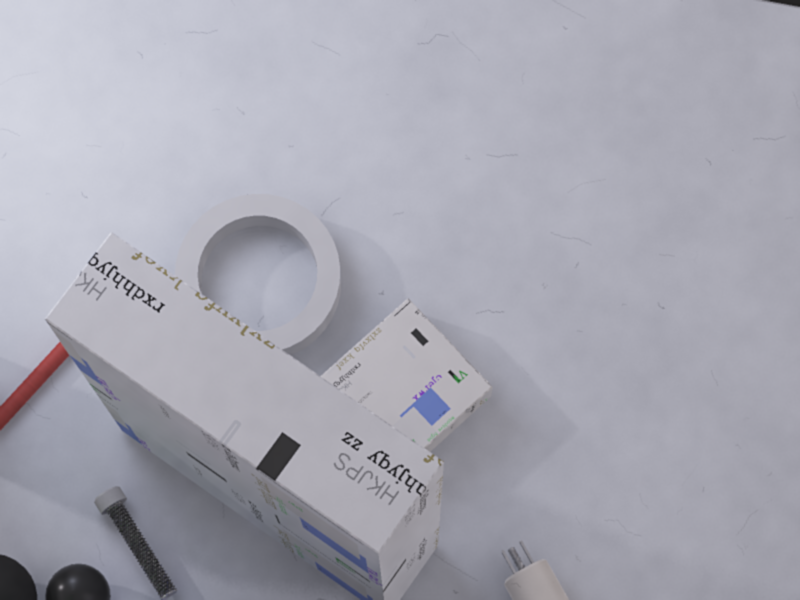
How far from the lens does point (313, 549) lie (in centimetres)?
126.7

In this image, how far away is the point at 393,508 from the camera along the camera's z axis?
107.4 cm

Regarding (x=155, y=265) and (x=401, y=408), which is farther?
(x=401, y=408)

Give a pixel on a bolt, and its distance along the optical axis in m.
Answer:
(134, 539), 1.362 m

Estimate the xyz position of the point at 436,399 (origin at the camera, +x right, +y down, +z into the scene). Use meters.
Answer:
(0.023, 0.062, 1.365)

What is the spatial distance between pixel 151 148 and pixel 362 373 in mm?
213

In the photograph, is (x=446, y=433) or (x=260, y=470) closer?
(x=260, y=470)

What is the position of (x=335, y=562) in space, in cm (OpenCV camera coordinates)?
(-3.7, 14.9, 125.1)

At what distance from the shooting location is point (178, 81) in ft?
4.758

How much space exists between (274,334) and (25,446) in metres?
0.173

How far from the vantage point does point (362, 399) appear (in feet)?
4.480

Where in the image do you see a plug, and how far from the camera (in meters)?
(532, 579), 1.336 meters

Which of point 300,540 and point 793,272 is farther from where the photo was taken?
point 793,272

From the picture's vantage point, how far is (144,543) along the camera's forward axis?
4.476 feet

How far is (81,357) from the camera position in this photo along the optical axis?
1.149 meters

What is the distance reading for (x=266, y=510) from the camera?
124.0 cm

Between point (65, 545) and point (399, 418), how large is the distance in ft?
0.735

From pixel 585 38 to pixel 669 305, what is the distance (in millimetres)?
189

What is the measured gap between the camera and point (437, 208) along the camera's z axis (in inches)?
56.21
